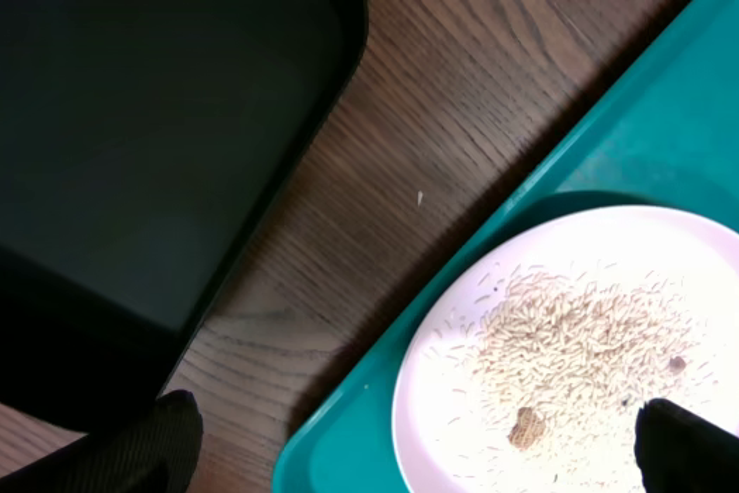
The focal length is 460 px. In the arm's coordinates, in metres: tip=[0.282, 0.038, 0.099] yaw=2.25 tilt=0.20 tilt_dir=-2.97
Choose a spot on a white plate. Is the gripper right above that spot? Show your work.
White plate: pixel (636, 238)
Going straight down, the gripper lands at: (395, 262)
Offset right in the picture ≈ 0.102 m
Offset up in the picture ≈ 0.013 m
Picture right, in the arm's axes = (cos(yaw), sin(yaw)) = (cos(2.25), sin(2.25)) = (-0.628, 0.778)
Picture up, in the arm's axes = (-sin(yaw), cos(yaw)) = (-0.778, -0.628)
Move = offset right * picture right + offset up * picture up = 0.102 * (-0.628, 0.778) + 0.013 * (-0.778, -0.628) = (-0.074, 0.071) m
Goal = tip + move = (0.282, 0.038) + (-0.074, 0.071) = (0.208, 0.109) m
Distance to move = sqrt((-0.074)^2 + 0.071^2) = 0.103 m
Lined up (within 0.02 m)? 0.103 >= 0.02, so no
